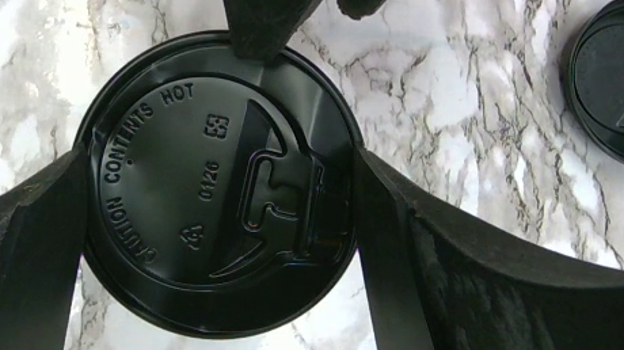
Q: The black lid near [221, 236]: nearer than 0.3 inches to the end effector's fingertips?
A: Nope
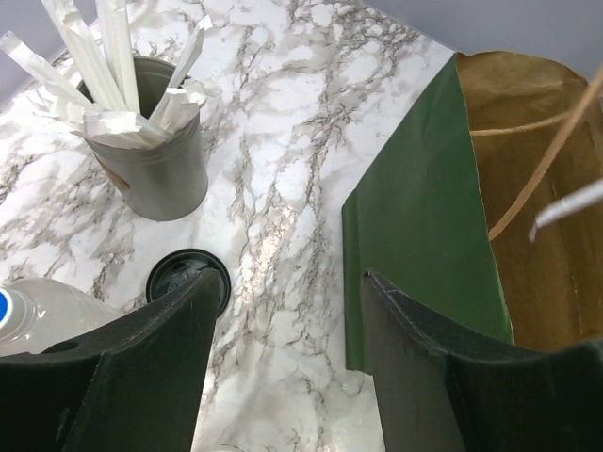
Q: The black lid: nearer than 6 inches to the end effector's fingertips?
A: Nope
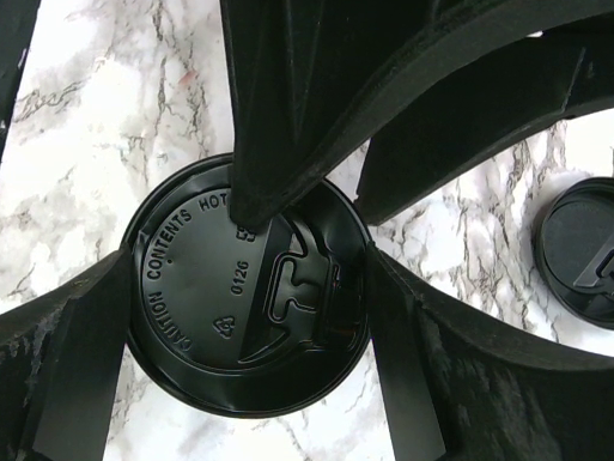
Q: The black plastic lid near [590, 241]: nearer than 4.7 inches to the end effector's fingertips?
A: Nope
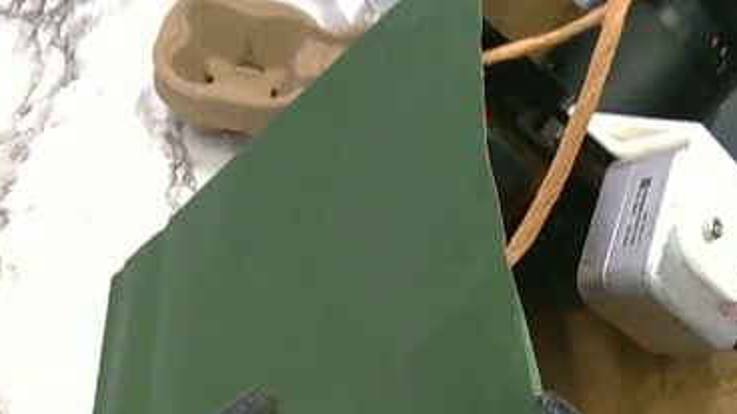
Q: The brown paper bag near [671, 409]: nearer than 4 inches to the end effector's fingertips?
A: Nope
